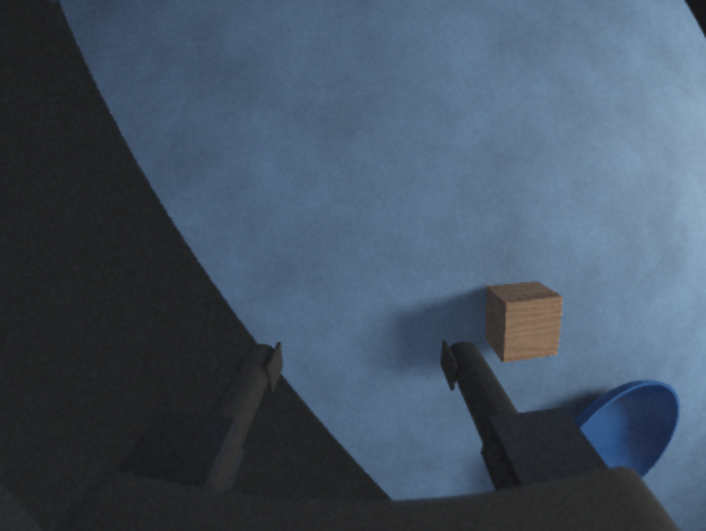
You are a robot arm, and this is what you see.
**closest to cam between pixel [254, 204] and the cube at [523, 321]?**
The cube at [523, 321]

**Which is closer to where the photo was taken from, pixel [42, 448] or the bowl at [631, 424]?**
The bowl at [631, 424]

**Is pixel [132, 169] more in the foreground than pixel [151, 111]? (Y/N)**
N

**How far is the bowl at [631, 424] to pixel [12, 273]?**
Around 2382 millimetres

